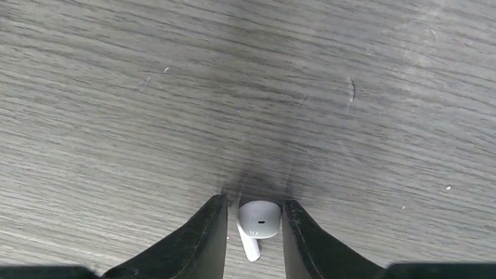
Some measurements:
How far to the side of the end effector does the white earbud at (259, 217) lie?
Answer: right 0.1in
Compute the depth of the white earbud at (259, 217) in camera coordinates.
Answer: 5.7in
